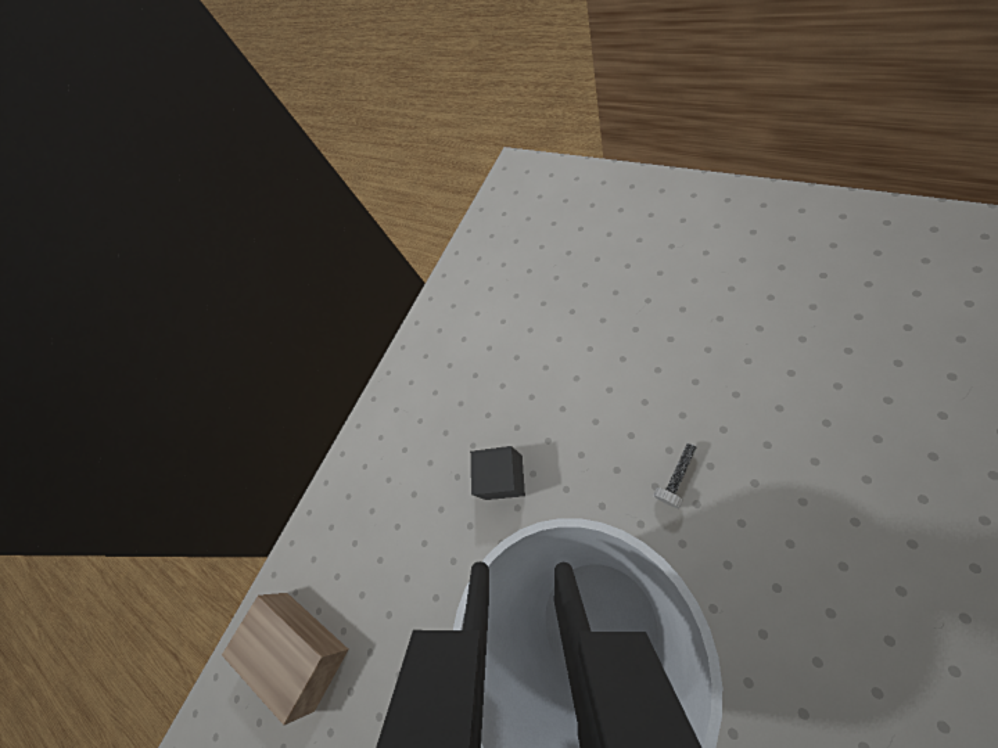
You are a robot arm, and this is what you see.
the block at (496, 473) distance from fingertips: 10.1 cm
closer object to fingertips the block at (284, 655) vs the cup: The cup
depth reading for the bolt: 23.6 cm
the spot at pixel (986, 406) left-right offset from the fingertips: Right by 23.0 cm
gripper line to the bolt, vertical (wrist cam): Up by 1.0 cm
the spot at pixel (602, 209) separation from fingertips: 27.3 cm
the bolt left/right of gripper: Right
